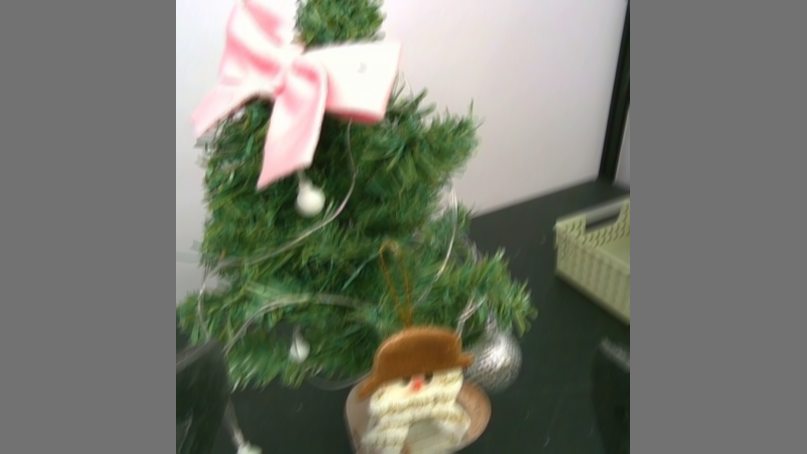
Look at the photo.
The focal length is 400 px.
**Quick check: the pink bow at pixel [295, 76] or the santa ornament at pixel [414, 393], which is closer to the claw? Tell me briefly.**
the santa ornament

